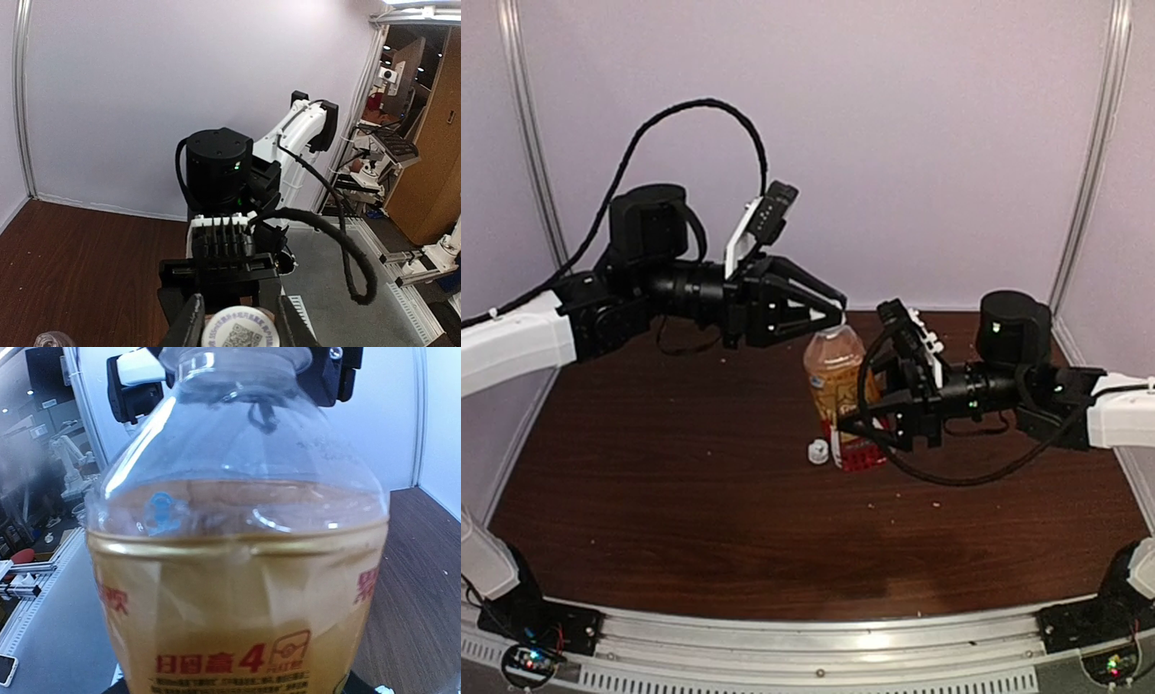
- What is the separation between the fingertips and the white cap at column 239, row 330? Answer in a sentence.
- The gap between the jaw tips and the white cap at column 239, row 330 is about 0.017 meters.
